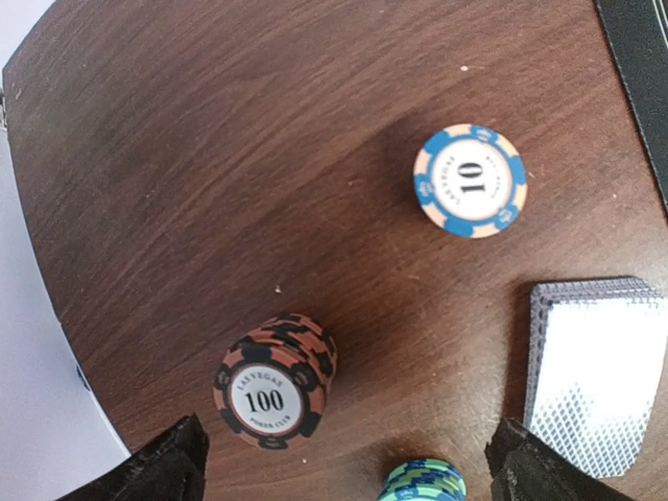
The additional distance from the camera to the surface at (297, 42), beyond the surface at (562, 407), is 32 millimeters.
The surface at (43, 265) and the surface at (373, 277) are 219 millimeters apart.
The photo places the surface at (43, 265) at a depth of 179 millimeters.
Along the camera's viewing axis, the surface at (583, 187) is 130 millimeters out.
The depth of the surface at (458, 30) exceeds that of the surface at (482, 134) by 25 millimeters.
